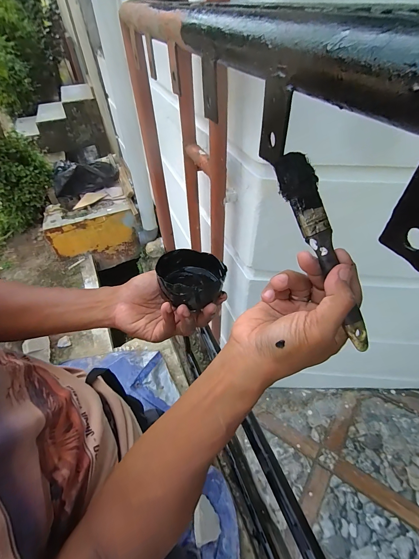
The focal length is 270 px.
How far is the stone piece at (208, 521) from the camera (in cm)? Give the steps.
Edge pixels: (202, 494), (209, 543)
Physical size across the line of sight ≈ 18.4 cm
Size in pixels = √((209 - 202)² + (543 - 494)²) = 49 px
Distance from the camera = focal length × physical size / size in pixels = 270 × 18.4 / 49 = 101.4 cm
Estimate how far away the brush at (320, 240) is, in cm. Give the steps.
Edge pixels: (293, 151), (358, 350)
Physical size across the line of sight ≈ 17.2 cm
Size in pixels = √((358 - 293)² + (350 - 151)²) = 209 px
Distance from the camera = focal length × physical size / size in pixels = 270 × 17.2 / 209 = 22.2 cm
